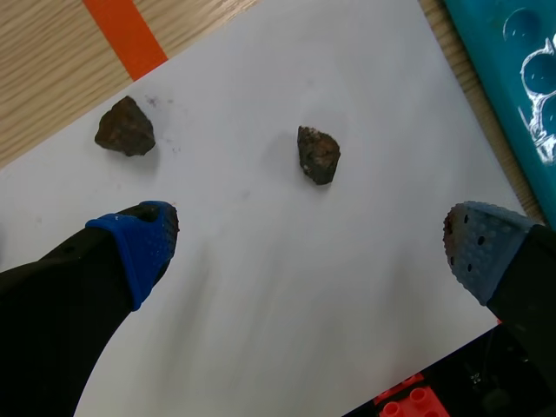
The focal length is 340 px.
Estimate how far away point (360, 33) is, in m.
0.17
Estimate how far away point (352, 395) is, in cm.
19.3
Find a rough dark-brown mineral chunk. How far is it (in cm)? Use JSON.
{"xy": [124, 132], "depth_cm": 14.7}
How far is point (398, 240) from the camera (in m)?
0.18
